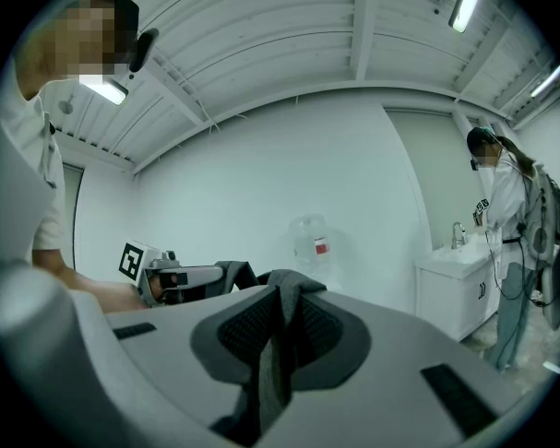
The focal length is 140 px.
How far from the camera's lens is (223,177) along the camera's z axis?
143.7cm

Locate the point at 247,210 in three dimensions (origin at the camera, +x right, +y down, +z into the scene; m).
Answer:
(-0.317, -0.130, 1.331)

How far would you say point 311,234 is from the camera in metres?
0.901

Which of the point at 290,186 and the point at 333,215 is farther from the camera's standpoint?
the point at 290,186

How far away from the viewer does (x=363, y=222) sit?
42.01 inches

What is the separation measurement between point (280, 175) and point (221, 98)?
4.116 ft

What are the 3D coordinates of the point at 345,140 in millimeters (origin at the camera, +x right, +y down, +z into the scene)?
(641, -813, 1139)

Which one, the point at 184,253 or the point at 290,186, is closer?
the point at 290,186

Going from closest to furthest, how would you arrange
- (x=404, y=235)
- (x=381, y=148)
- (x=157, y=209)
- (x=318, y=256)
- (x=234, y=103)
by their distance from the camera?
(x=318, y=256) < (x=404, y=235) < (x=381, y=148) < (x=234, y=103) < (x=157, y=209)

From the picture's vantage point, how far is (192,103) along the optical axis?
111.7 cm

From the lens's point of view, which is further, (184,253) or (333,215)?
(184,253)

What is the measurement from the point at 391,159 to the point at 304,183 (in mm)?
894

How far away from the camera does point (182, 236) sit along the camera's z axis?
1.541 m

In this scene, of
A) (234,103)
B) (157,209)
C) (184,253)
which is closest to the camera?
(234,103)

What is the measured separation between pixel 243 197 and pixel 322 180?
31.01 inches

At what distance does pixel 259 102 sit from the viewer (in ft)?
4.033

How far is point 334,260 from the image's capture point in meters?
1.107

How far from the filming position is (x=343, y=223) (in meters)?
1.110

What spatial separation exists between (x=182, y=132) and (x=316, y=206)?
1.992 m

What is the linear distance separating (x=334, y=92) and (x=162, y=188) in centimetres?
273.9

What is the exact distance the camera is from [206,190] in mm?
1488

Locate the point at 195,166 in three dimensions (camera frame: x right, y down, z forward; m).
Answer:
(-1.125, -0.748, 1.577)

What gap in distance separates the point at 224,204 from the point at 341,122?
1518 millimetres
